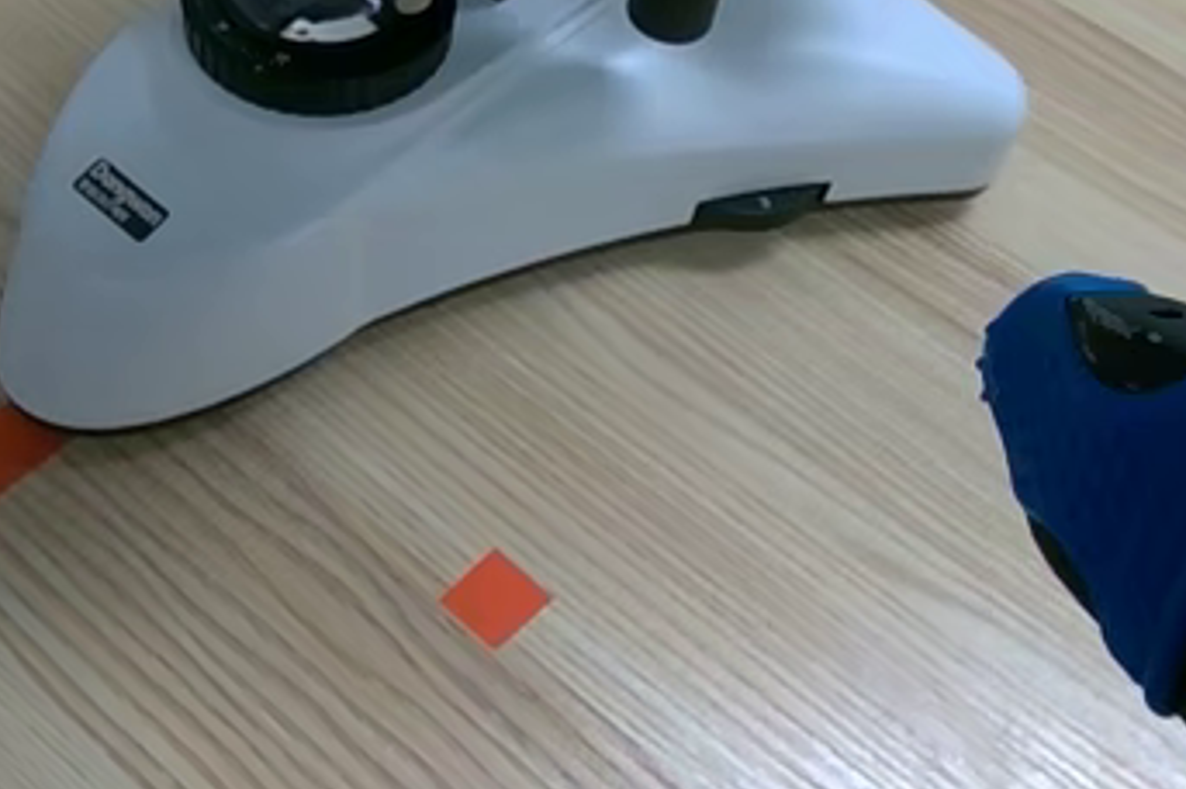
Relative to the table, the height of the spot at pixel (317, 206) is sixty-four millimetres.
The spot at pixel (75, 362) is thirty-two millimetres above the table.
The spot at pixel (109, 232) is fifty-five millimetres above the table.
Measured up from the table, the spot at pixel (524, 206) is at thirty-nine millimetres.
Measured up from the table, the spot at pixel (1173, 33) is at zero millimetres.
